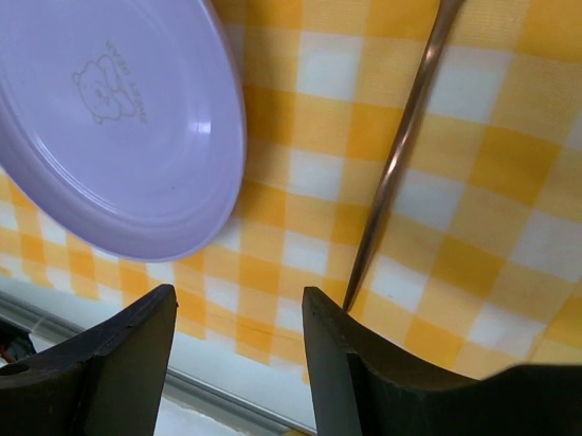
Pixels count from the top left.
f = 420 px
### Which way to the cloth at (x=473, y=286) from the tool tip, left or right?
right

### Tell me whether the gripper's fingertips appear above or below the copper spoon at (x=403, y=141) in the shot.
below

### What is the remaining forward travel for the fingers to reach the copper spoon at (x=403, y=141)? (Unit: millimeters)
approximately 62 millimeters

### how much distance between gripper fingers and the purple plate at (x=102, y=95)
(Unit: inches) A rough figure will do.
approximately 6 inches

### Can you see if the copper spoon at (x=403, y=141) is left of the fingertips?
no

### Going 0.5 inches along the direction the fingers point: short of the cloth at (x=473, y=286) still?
yes

